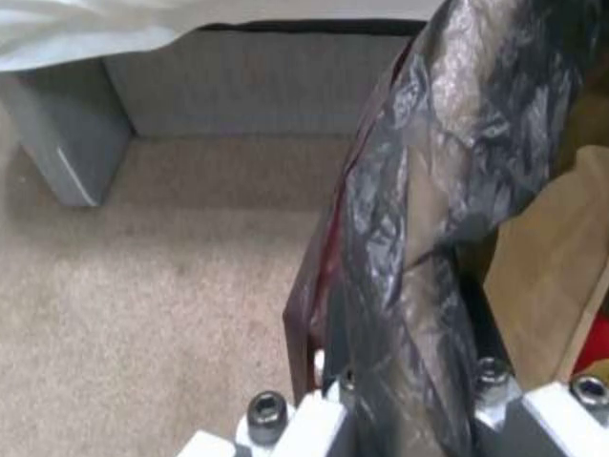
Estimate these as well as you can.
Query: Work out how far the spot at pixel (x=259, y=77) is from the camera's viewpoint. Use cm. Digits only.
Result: 60.8
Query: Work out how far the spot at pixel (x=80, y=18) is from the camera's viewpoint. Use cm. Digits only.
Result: 45.9
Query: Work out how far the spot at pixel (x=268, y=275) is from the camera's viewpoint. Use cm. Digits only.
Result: 56.8
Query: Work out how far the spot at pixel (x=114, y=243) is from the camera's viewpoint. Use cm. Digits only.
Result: 61.7
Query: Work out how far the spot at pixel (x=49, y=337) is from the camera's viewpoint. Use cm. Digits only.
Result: 56.4
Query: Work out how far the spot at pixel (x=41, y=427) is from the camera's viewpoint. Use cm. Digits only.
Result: 51.3
